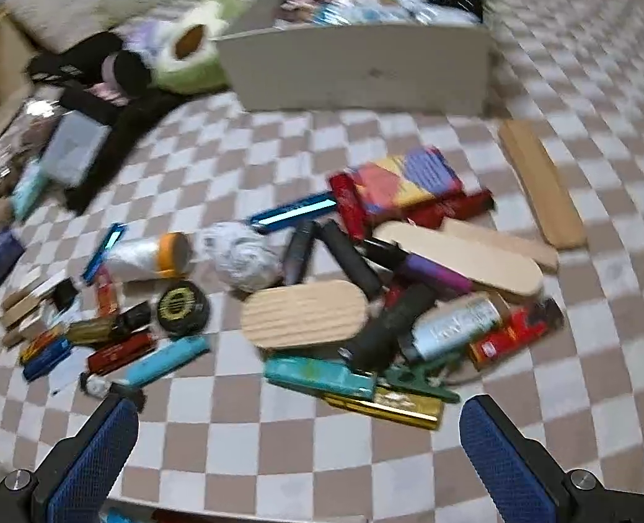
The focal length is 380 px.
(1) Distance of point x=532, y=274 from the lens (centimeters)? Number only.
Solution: 25.5
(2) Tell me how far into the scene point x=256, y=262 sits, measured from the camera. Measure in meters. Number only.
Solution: 0.280
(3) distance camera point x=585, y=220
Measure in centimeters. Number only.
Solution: 28.0
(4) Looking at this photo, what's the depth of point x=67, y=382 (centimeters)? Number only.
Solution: 30.5
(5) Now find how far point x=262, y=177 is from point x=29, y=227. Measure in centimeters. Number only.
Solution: 40.3
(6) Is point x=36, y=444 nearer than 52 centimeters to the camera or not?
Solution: yes
